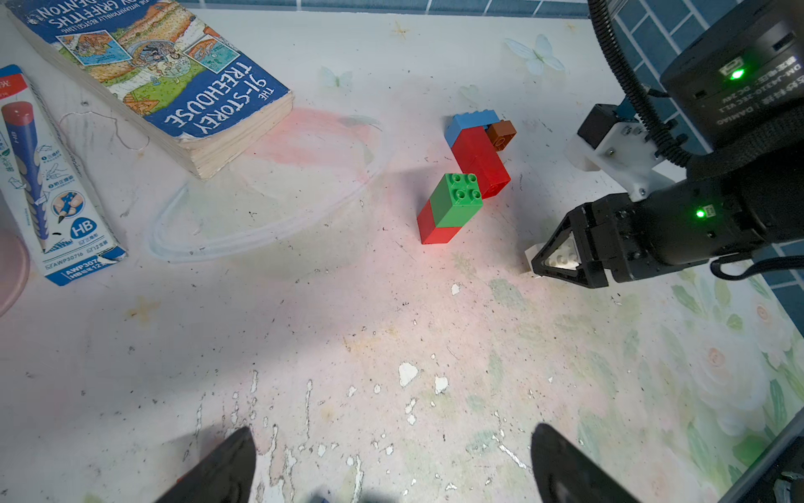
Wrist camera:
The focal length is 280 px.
Distance from the claw tips to the blue brick located at (x=465, y=121) is estimated at 0.35 meters.
The axial distance from the jaws to the green brick located at (x=456, y=201) is 0.19 meters.
In the wrist camera view, aligning the jaws with the green brick located at (x=456, y=201) takes a move of 0.06 meters to the right and 0.02 meters up.
